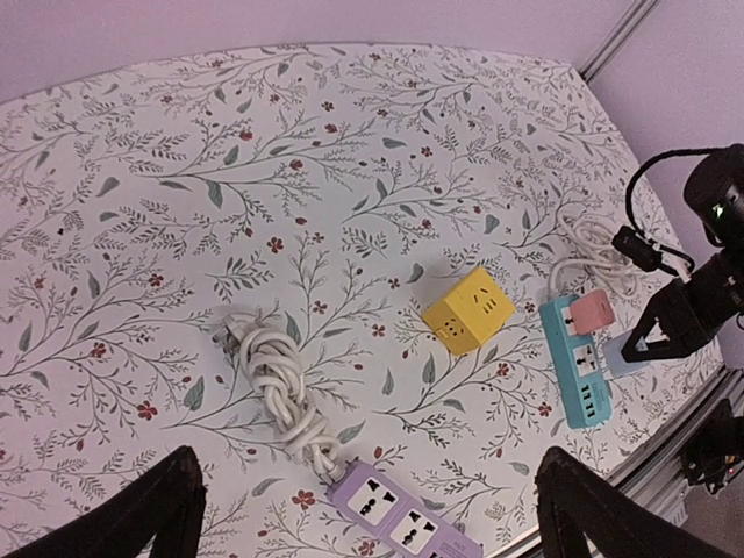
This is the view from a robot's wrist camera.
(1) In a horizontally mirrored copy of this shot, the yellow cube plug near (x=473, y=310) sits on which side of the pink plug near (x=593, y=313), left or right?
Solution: Right
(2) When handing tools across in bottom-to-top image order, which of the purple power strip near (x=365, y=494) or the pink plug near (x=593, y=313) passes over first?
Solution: The purple power strip
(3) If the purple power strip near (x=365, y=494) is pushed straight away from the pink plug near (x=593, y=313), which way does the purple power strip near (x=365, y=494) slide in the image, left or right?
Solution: Left
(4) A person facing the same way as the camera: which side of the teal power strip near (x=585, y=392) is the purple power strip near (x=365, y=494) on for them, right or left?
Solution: Left
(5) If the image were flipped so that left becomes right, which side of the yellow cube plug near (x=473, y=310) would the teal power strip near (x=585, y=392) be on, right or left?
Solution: Left
